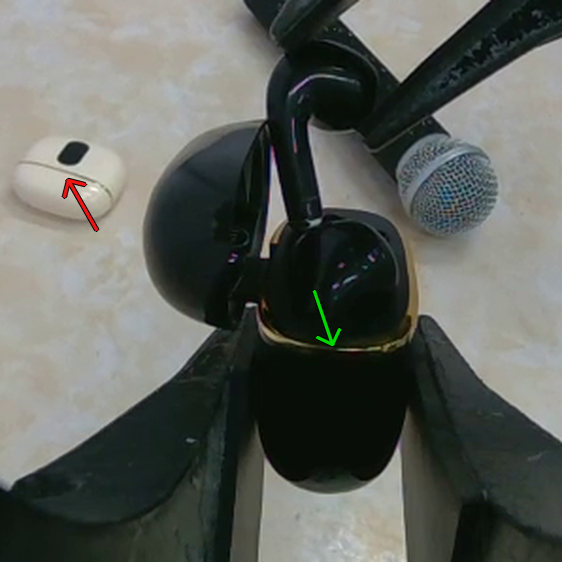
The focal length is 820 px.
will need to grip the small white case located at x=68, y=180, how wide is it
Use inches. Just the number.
2
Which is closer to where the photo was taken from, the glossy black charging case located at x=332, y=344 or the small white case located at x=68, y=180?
glossy black charging case
